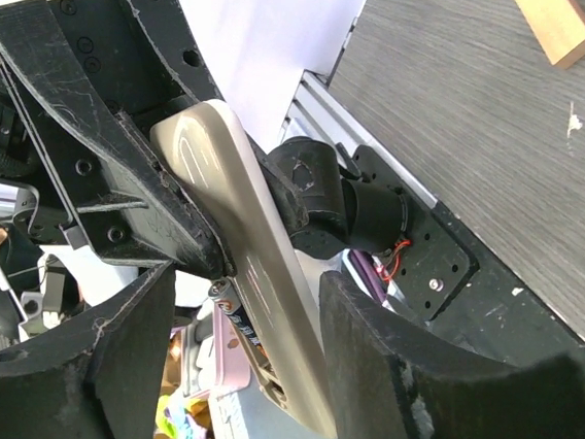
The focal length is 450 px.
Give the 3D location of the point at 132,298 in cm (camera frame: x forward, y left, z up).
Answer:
(10.6, 3.9, -1.9)

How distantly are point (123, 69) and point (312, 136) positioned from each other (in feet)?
1.467

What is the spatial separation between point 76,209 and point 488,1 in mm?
364

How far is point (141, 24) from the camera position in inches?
6.55

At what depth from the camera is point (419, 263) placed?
392 mm

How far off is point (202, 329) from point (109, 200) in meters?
0.686

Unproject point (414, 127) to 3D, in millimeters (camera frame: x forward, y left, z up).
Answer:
(434, -114, 87)

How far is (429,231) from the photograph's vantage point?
0.386 meters

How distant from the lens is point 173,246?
0.145m

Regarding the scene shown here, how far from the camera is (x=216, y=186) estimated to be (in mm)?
133

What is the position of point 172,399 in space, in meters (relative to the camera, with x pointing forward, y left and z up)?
(2.794, 0.779, -1.162)

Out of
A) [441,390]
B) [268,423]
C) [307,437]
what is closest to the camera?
[441,390]

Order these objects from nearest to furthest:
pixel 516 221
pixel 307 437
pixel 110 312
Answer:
pixel 110 312 < pixel 516 221 < pixel 307 437

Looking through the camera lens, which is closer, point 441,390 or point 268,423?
point 441,390

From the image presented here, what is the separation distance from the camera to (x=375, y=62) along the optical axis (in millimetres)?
505

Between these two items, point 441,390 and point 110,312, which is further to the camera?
point 110,312

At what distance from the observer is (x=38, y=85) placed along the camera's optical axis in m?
0.144

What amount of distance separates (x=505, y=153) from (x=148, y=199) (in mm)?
291

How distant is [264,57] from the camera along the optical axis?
0.618 metres

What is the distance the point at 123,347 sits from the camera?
0.084m

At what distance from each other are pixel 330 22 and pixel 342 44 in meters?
0.039

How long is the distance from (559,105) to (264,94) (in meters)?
0.417

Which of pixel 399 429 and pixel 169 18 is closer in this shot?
pixel 399 429
